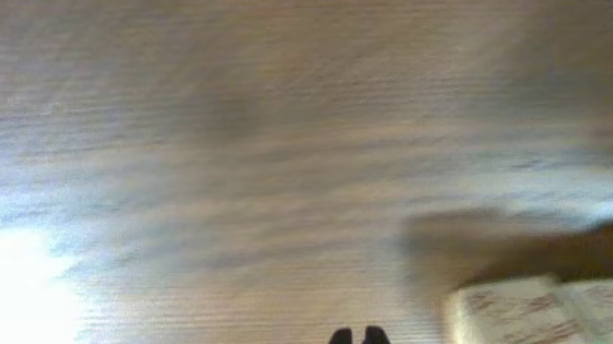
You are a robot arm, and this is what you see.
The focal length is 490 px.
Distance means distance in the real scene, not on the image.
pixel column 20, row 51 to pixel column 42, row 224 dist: 44 mm
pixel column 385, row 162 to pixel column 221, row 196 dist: 43 mm
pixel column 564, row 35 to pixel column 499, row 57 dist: 17 mm
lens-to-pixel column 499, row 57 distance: 115 mm
